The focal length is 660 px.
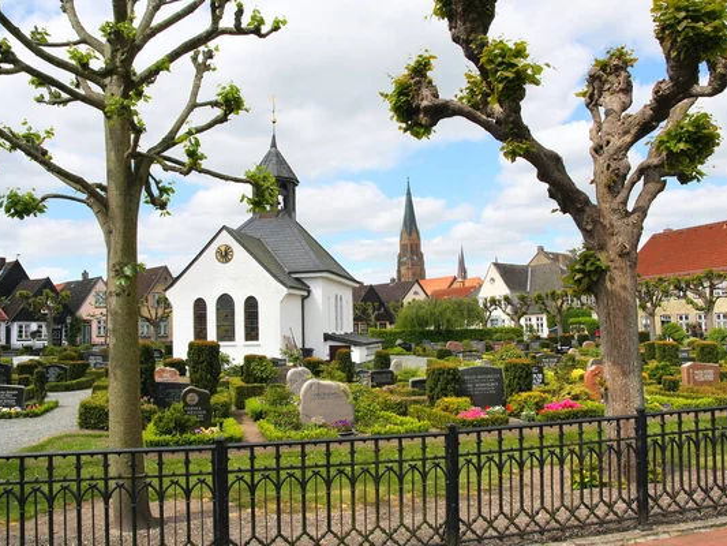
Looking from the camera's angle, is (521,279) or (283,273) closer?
(283,273)

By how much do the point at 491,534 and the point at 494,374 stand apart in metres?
10.7

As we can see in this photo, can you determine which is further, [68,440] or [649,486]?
[68,440]

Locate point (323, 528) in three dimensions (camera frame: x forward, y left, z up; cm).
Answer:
(720, 43, -278)

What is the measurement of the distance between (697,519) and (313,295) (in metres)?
27.0

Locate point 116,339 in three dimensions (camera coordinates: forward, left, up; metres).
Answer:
(7.25, 2.69, -0.72)

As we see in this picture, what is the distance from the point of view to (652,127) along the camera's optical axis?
29.1 ft

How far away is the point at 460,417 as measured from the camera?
14.7 m

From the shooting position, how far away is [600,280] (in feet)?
28.9

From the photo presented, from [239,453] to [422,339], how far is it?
42153 mm

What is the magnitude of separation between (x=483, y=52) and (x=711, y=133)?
2.93 metres

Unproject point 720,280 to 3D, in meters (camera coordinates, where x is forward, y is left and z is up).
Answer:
(39.88, -21.66, -0.46)

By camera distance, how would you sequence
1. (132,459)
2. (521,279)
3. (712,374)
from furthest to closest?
(521,279) > (712,374) > (132,459)

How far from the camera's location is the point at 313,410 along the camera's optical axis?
1445 cm

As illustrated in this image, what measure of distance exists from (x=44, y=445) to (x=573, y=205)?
429 inches

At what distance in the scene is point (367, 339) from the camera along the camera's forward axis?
35.5m

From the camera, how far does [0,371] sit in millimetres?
21447

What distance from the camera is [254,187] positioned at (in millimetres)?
8438

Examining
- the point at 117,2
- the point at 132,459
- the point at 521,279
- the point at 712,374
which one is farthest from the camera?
the point at 521,279

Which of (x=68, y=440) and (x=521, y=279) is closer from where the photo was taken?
(x=68, y=440)

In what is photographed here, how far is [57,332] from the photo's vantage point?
211ft

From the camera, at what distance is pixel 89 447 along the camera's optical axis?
12.9 meters

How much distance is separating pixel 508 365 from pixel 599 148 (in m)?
9.99
